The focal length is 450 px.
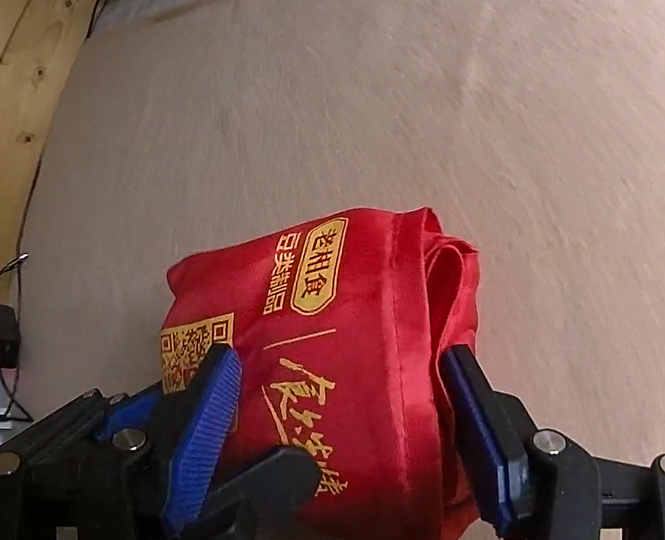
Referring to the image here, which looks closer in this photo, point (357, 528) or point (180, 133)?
point (357, 528)

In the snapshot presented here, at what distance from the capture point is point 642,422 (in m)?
0.11

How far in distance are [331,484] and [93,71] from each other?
442 mm

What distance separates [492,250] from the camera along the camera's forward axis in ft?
0.49

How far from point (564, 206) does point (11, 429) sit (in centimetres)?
53.9

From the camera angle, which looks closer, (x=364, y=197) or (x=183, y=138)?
(x=364, y=197)

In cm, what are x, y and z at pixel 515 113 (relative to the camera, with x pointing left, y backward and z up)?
(-7.0, -15.1, 5.8)

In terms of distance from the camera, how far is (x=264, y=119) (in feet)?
0.73

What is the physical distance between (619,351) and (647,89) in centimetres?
9.4

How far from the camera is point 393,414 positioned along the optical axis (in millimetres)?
107

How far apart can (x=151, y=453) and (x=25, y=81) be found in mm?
490

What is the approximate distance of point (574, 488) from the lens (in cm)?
6.4

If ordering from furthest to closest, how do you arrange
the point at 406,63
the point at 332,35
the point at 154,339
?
the point at 154,339
the point at 332,35
the point at 406,63

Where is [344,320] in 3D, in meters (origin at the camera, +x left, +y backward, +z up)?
(-0.003, -0.119, -0.014)

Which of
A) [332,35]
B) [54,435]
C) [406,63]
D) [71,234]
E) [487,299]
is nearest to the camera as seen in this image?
[54,435]

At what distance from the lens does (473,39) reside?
164 millimetres

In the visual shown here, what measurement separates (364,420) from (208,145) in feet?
0.63

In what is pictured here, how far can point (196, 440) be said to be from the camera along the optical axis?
0.09 metres

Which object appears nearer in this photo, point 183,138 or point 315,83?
point 315,83

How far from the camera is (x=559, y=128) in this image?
141 mm

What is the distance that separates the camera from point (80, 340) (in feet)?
0.98

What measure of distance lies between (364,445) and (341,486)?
0.01 meters

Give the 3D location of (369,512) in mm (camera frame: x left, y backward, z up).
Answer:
(-10, -109, -66)
